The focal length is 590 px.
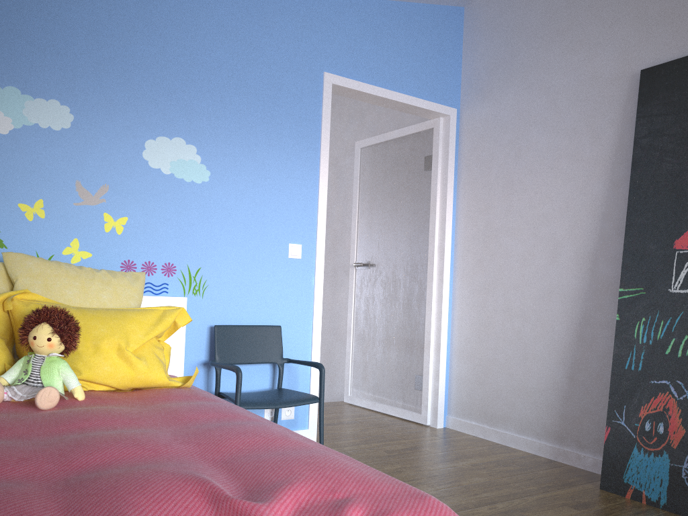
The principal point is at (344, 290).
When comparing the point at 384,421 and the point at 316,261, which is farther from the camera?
the point at 384,421

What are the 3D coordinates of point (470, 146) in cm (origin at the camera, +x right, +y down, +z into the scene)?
(83, -95, 390)

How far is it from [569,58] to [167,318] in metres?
2.57

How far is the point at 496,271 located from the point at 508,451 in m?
1.07

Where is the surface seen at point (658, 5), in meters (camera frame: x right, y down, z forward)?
(1.52, -1.38, 2.87)

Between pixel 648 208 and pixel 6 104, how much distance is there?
9.54 ft

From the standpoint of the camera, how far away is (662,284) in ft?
8.73

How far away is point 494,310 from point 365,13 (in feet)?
6.41

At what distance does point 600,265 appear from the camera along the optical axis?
10.1 ft

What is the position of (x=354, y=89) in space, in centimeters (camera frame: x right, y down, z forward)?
(6, -119, 353)

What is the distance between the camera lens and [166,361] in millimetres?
2375

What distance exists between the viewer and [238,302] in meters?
3.16

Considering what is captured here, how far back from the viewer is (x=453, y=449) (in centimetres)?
339

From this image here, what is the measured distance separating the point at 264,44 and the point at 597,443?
273 centimetres

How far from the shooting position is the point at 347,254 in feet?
16.7

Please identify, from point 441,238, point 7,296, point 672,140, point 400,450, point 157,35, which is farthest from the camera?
point 441,238

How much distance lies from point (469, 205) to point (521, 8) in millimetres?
1213

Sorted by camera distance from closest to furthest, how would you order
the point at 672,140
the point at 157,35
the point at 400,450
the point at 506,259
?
the point at 672,140, the point at 157,35, the point at 400,450, the point at 506,259

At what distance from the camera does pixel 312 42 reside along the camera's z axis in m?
3.38

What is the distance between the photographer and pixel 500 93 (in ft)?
12.1

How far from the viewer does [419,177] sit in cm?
414

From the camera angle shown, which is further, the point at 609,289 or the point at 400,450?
the point at 400,450

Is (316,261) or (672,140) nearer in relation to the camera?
(672,140)
